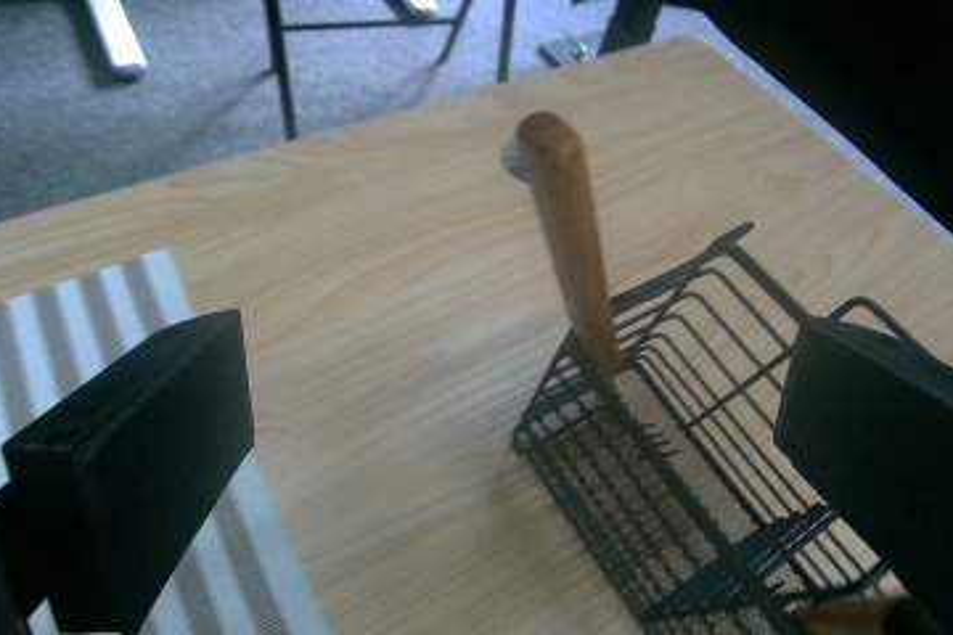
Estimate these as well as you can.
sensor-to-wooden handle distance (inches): 5
